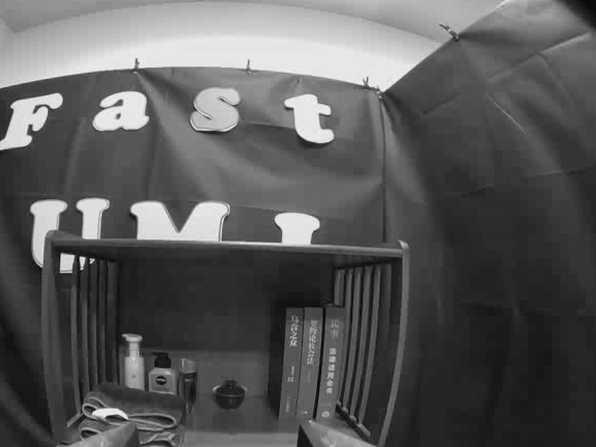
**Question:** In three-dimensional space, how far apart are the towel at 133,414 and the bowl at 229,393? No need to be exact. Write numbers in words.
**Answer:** Twenty-four centimetres.

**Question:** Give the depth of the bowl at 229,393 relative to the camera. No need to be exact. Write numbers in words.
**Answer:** Sixty-three centimetres.

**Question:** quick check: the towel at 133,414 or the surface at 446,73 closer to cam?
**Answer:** The towel at 133,414.

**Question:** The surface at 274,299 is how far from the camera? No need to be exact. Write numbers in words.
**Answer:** Eighty-one centimetres.

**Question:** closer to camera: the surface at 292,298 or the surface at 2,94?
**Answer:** The surface at 292,298.

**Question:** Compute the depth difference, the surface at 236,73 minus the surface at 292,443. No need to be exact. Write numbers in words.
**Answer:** One hundred five centimetres.

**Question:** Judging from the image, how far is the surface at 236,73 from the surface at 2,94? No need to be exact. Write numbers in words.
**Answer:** One hundred twenty-one centimetres.

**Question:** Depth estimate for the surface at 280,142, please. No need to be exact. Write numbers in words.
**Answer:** One hundred forty-two centimetres.

